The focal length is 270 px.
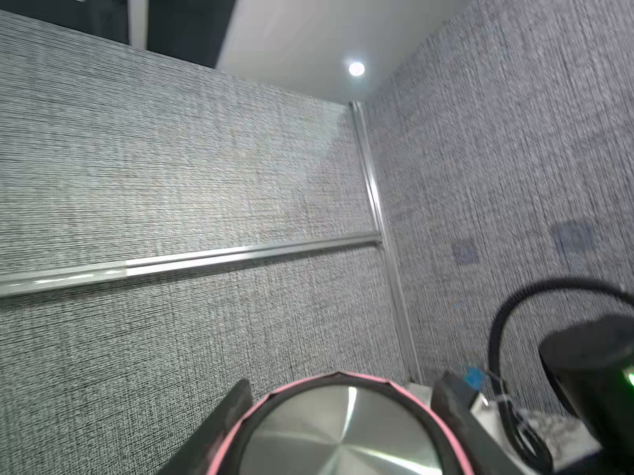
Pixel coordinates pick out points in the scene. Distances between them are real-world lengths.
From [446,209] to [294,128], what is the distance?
0.52m

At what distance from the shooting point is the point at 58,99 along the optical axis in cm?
54.4

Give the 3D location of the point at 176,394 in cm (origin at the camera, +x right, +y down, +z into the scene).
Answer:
(-27.7, 29.3, 54.4)

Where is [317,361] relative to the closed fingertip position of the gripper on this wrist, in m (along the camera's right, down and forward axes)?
(-0.002, 0.264, 0.625)

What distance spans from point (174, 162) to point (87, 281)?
285 millimetres

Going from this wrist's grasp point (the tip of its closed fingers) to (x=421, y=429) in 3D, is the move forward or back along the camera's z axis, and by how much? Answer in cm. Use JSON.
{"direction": "back", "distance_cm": 2.3}

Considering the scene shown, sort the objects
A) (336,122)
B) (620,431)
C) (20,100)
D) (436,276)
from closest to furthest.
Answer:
(620,431) → (20,100) → (436,276) → (336,122)

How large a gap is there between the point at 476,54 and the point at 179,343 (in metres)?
0.93

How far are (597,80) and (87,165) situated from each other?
3.245 feet

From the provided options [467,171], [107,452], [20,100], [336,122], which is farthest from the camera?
[336,122]

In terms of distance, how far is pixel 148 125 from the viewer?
0.62m

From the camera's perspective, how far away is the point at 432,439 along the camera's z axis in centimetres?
6.8

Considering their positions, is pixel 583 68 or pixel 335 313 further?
pixel 335 313

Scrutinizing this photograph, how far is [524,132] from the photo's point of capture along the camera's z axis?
0.57m

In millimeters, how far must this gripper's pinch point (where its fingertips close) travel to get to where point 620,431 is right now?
216

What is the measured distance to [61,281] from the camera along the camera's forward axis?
0.46m

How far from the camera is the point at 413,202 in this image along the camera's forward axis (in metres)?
0.82

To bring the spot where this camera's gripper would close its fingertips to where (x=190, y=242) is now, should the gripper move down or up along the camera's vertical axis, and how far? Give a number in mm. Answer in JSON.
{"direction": "up", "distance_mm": 40}

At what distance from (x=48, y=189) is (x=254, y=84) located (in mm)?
536

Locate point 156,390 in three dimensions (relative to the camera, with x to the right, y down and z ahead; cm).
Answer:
(-30.6, 27.7, 52.9)

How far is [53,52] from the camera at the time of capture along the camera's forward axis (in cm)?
55.7

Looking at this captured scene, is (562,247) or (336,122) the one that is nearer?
(562,247)

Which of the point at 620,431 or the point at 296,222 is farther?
the point at 296,222

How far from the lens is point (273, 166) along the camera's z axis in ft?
2.55

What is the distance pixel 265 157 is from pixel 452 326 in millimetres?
710

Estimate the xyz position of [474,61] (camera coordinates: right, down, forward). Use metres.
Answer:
(0.397, -0.415, 0.644)

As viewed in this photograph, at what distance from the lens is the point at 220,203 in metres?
0.67
